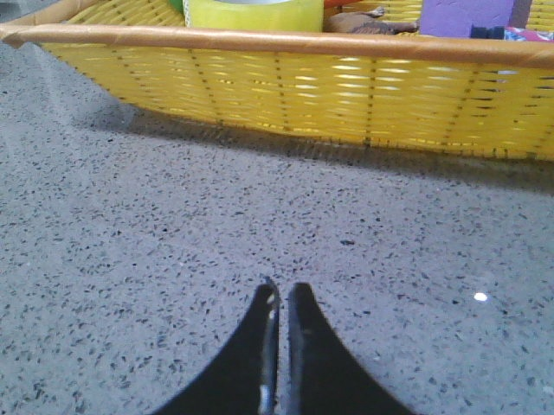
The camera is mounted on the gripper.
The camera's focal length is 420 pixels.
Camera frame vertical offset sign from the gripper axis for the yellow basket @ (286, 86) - up
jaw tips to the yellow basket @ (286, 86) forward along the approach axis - 4.9 inches
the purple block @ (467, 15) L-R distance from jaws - right by 5.2 inches
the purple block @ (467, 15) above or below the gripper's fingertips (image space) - above
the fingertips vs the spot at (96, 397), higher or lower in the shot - higher
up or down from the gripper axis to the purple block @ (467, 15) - up
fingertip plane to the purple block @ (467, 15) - 8.8 inches
